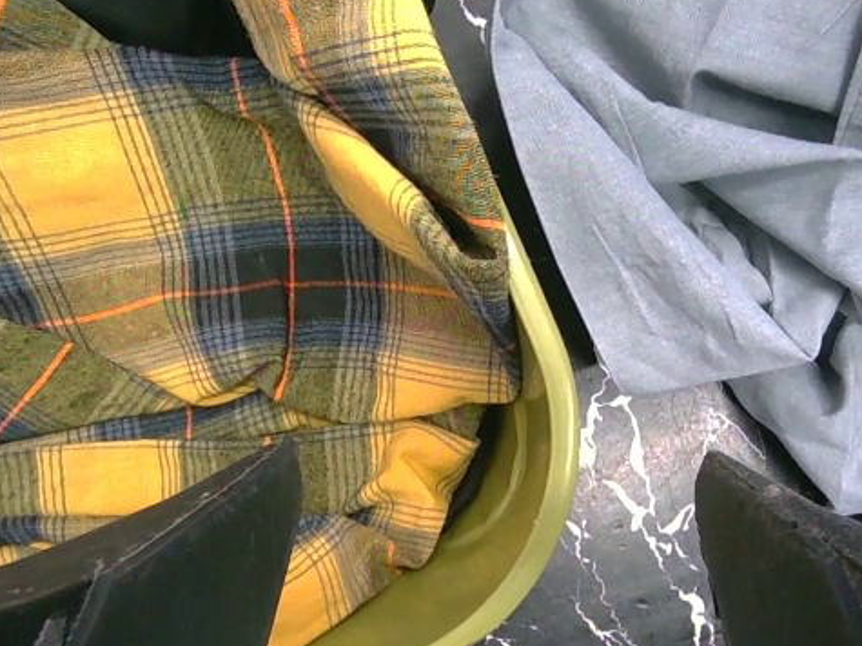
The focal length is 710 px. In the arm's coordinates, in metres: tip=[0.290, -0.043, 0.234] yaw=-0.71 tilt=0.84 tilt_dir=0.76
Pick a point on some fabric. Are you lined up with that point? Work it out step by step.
Fabric: pixel (202, 260)
Spot straight below the gripper: (463, 412)
Error right in the picture ≈ -0.097 m
Error up in the picture ≈ 0.056 m
Picture right, in the arm's axes = (cos(yaw), sin(yaw)) = (cos(-0.71), sin(-0.71)) = (0.758, -0.652)
Picture up, in the arm's axes = (-sin(yaw), cos(yaw)) = (0.652, 0.758)
Move = error right × picture right + error up × picture up = -0.097 × (0.758, -0.652) + 0.056 × (0.652, 0.758) = (-0.037, 0.106) m
New position = tip + move = (0.290, -0.043) + (-0.037, 0.106) = (0.253, 0.063) m
Length of the move = √((-0.037)² + 0.106²) = 0.112 m
Lined up (within 0.02 m)? 0.112 ≥ 0.02, so no
